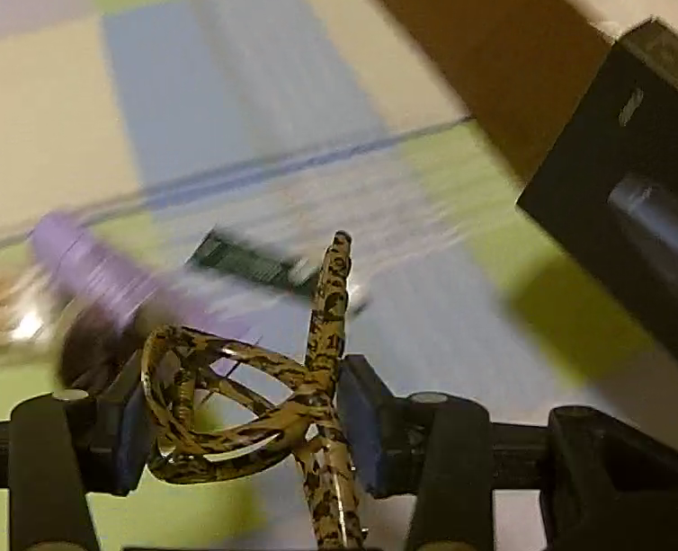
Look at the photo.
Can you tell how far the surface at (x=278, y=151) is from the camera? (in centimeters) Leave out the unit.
36.0
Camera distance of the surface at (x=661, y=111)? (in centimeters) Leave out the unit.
18.5
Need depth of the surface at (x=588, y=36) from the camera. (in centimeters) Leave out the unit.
27.7
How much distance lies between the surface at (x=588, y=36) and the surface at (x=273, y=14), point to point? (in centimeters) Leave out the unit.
23.1
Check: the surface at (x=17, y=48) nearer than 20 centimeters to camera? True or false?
false
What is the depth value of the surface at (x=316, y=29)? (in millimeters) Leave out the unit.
425
